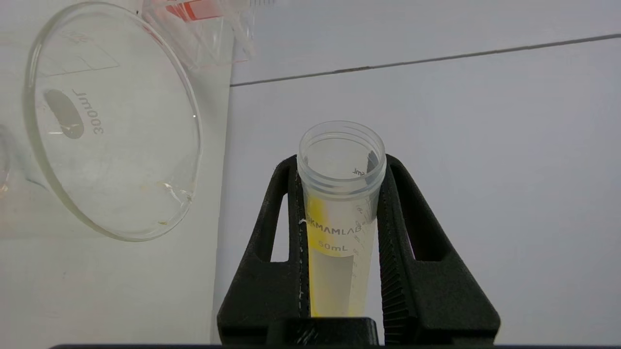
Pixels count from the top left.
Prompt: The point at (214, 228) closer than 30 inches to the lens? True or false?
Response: True.

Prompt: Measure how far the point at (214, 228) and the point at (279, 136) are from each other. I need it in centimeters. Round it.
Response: 14

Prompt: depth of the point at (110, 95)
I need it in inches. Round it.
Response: 9

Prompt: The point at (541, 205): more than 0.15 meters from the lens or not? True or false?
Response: True.

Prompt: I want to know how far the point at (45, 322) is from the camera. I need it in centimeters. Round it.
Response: 17

